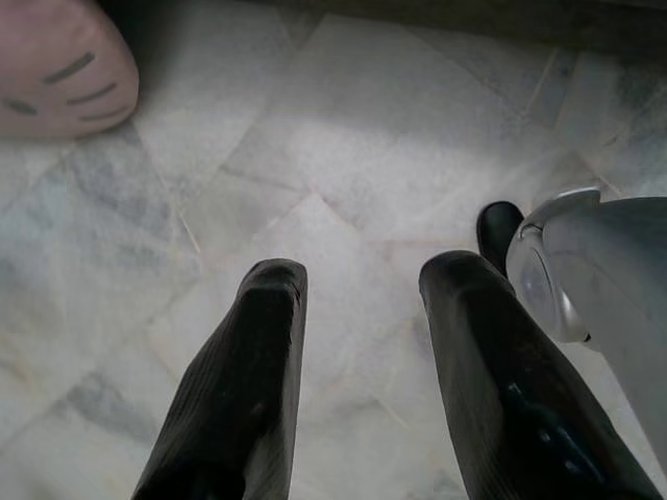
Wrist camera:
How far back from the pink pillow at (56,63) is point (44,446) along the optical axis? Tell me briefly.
By about 27 cm.
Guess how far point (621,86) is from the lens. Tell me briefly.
The camera is 57 cm from point (621,86).
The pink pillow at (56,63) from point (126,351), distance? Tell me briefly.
Looks like 45 cm.
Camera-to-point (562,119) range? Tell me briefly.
The depth is 58 cm.
